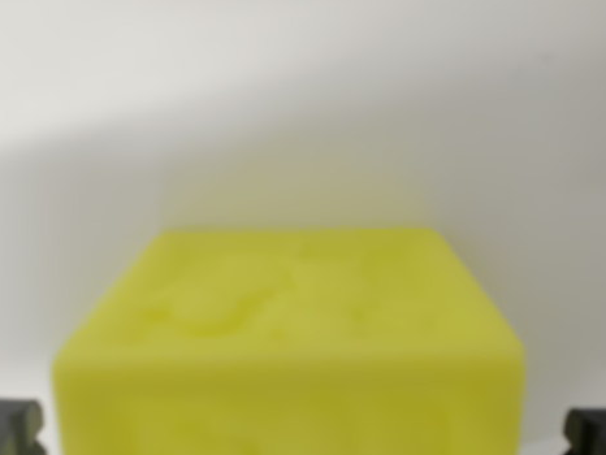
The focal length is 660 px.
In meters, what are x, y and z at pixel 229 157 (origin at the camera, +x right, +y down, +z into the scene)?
(-0.013, -0.013, 0.121)

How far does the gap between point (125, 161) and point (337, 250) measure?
42 millimetres

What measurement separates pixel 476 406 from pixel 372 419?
0.043 feet

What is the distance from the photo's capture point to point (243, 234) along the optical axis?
124 millimetres

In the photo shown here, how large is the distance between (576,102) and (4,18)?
10.0 cm

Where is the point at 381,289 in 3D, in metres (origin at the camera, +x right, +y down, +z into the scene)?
(0.012, 0.009, 0.100)

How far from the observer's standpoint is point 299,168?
0.398ft

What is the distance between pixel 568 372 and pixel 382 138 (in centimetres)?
6.1

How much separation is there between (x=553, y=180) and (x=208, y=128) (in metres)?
0.064

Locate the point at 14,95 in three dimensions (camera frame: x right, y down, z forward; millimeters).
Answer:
(-51, -23, 118)

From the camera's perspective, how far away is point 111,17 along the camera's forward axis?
0.115 meters

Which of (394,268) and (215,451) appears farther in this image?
(394,268)

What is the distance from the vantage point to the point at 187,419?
80 millimetres

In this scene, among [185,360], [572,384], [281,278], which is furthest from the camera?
[572,384]

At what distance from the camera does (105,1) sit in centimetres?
11.4

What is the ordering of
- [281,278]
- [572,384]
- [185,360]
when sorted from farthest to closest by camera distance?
[572,384], [281,278], [185,360]

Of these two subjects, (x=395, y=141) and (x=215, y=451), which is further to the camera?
(x=395, y=141)

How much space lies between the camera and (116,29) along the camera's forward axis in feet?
0.377

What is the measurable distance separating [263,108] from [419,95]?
0.028 metres

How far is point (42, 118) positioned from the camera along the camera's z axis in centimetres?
11.9

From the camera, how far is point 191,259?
4.45 inches

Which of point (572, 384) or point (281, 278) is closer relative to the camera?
point (281, 278)

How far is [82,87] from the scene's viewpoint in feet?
0.386
